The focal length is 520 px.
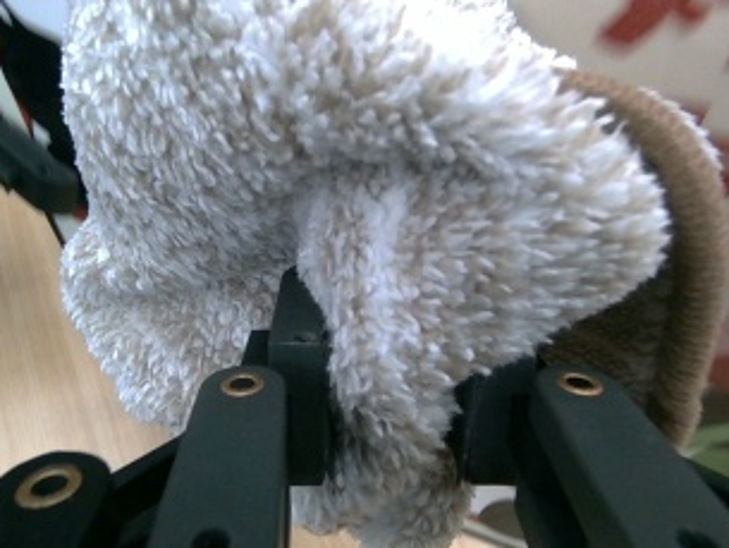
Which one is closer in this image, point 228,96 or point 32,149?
point 228,96

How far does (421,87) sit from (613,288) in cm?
3.6

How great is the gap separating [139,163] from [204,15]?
25mm

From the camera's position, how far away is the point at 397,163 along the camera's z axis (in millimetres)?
71

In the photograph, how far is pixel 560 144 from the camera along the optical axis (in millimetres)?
65

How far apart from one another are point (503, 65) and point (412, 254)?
2.7 cm

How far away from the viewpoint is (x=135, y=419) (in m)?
0.319

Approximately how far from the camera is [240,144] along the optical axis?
0.073 metres

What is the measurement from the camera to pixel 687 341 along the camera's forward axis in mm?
80

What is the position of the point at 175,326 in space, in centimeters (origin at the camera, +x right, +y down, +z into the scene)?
(-3.9, 1.1, 10.7)

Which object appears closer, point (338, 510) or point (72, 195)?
point (338, 510)

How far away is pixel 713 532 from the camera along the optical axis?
50 mm

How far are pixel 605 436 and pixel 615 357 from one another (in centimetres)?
3.0

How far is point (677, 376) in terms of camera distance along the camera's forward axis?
0.274 feet

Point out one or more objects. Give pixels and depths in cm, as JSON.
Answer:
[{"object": "cloth", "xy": [359, 204], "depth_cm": 7.6}]

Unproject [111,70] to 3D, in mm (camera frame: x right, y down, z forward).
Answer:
(-38, -30, 75)

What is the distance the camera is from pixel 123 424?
319 mm

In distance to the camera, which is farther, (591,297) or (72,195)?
(72,195)
